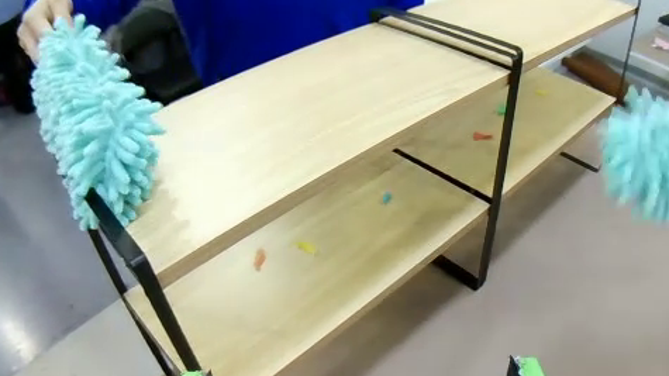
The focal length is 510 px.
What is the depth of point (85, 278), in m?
1.839
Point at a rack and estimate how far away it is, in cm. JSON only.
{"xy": [286, 158], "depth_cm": 38.7}
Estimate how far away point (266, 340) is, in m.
0.485
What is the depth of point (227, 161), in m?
0.389
